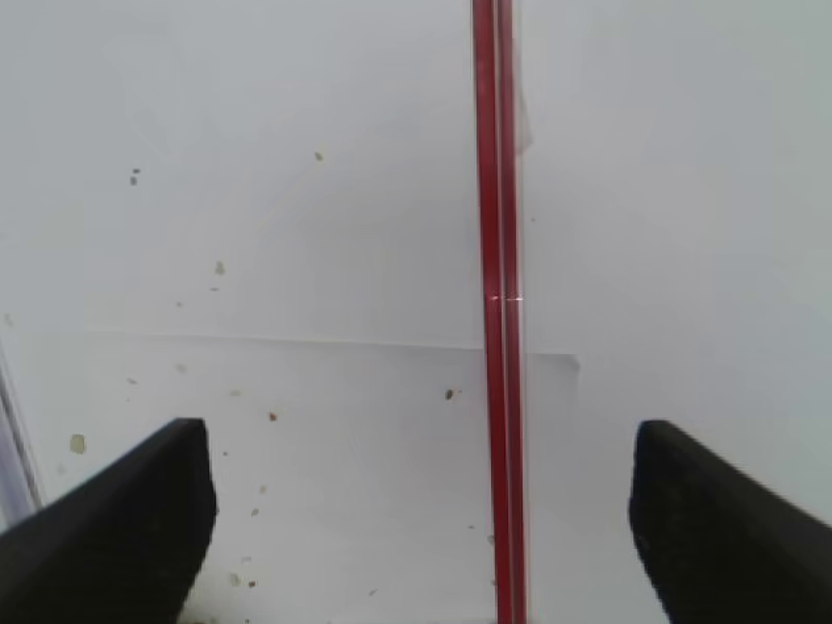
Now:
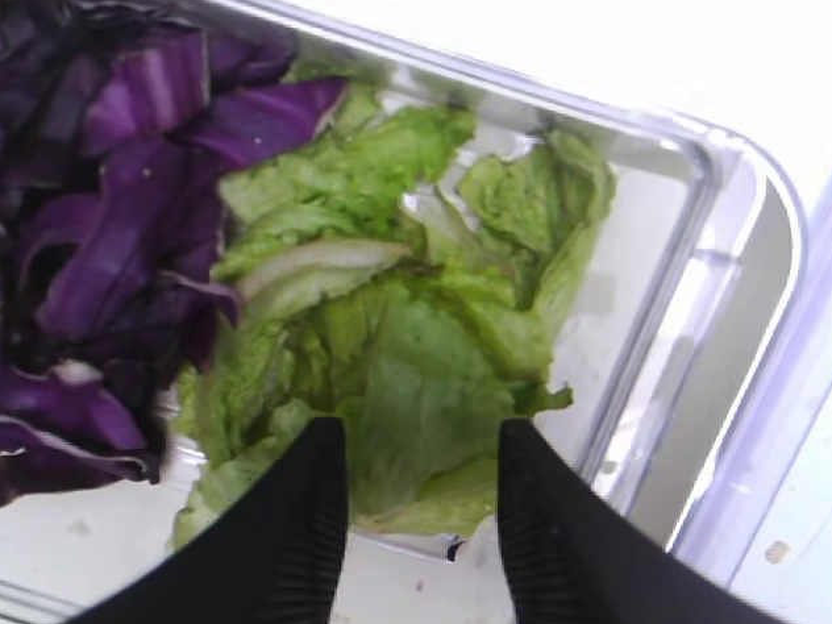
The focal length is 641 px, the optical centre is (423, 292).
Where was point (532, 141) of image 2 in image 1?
out of view
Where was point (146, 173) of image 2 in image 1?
out of view
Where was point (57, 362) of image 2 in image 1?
out of view
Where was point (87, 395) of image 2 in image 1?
out of view
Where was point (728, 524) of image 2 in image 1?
[18, 428]
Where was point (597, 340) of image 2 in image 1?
out of view
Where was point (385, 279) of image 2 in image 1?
out of view
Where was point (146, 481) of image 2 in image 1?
out of view
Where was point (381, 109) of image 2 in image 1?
out of view
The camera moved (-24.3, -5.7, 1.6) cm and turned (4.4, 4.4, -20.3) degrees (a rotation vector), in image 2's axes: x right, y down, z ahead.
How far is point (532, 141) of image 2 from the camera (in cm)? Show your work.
In image 1: out of view, so can't triangulate
Depth by eye: about 15.4 cm
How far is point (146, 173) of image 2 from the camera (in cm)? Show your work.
In image 1: out of view, so can't triangulate
Depth by eye: about 13.8 cm
